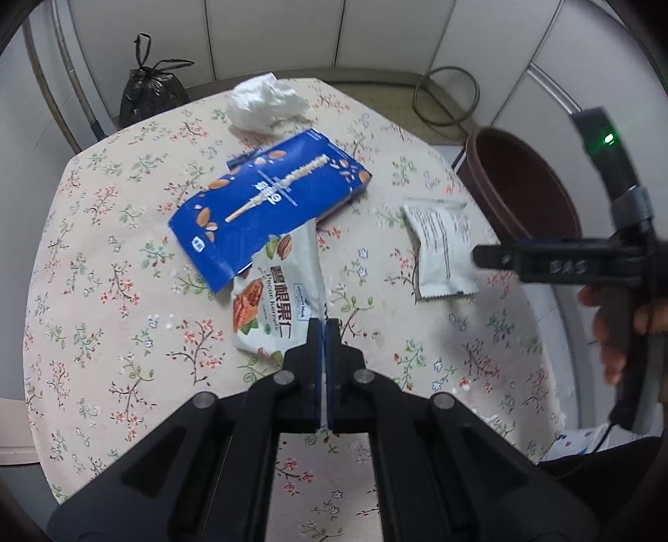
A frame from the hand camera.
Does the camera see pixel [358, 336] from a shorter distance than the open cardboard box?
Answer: I can't answer that: there isn't an open cardboard box in the photo.
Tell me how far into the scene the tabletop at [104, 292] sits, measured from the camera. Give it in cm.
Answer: It's roughly 18.2 centimetres from the lens.
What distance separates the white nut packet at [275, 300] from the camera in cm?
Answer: That's 15.2 centimetres.
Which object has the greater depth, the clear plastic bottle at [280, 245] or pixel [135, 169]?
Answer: No clear plastic bottle in view, so I can't say.
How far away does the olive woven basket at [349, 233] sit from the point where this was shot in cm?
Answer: I can't see the olive woven basket here.
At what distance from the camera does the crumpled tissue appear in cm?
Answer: That's 22.5 centimetres.
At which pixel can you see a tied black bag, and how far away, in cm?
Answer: [150, 96], 42.0 centimetres
